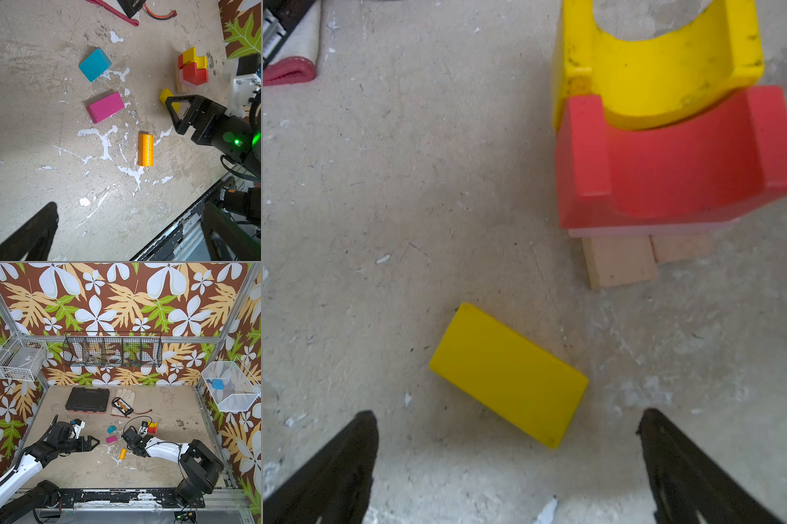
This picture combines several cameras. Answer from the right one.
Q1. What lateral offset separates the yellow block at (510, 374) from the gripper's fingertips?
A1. right: 0.3 centimeters

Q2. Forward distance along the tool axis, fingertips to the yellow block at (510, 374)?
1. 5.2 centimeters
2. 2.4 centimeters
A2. 2

